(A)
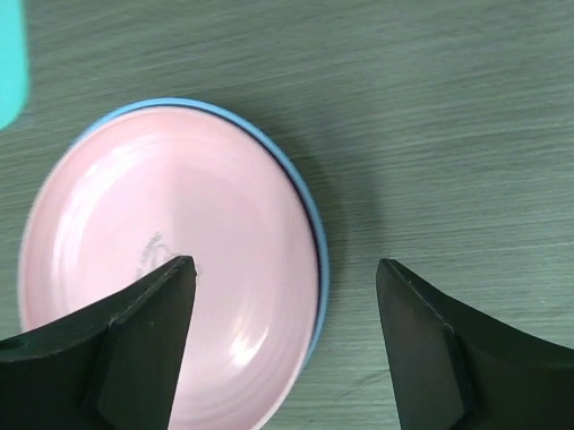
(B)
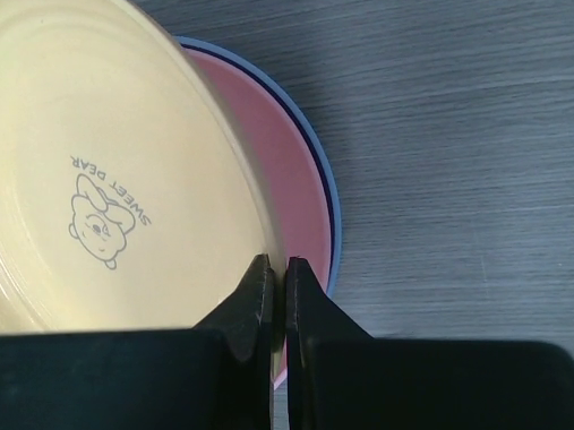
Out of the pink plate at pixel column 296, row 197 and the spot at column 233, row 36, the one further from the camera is the spot at column 233, row 36.
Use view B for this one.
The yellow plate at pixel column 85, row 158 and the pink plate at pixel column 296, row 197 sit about nine centimetres from each other.
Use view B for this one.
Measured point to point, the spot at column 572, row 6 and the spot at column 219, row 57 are seventeen centimetres apart.
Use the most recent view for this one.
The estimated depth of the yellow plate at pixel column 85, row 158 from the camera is eighteen centimetres.
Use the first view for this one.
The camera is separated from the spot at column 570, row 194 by twenty-three centimetres.
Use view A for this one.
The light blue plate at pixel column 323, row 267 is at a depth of twenty-three centimetres.
